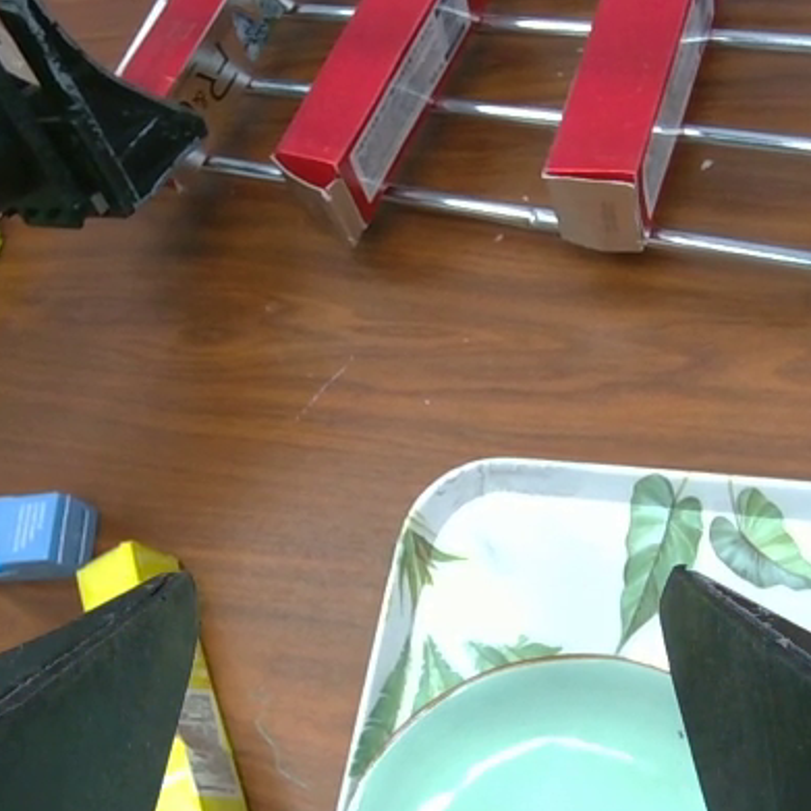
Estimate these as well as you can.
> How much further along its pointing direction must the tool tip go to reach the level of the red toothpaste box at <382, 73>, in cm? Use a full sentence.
The gripper's remaining advance to be level with the red toothpaste box at <382, 73> is 31.4cm.
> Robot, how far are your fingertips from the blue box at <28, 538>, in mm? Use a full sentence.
The gap from the gripper tips to the blue box at <28, 538> is around 336mm.
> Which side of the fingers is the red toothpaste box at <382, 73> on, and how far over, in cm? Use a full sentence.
Compared with the fingertips, the red toothpaste box at <382, 73> sits off to the side by 2.3cm left.
